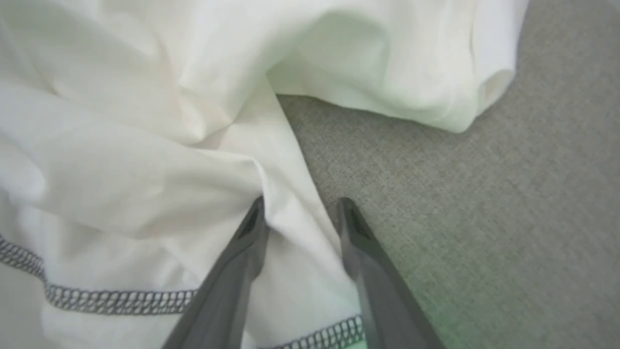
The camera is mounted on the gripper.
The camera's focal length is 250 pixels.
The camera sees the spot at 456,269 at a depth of 3.8 inches.
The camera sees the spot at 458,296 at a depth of 3.7 inches.
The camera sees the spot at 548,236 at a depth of 4.0 inches.
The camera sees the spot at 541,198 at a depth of 4.1 inches.
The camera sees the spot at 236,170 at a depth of 3.8 inches.
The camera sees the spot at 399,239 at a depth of 3.8 inches.
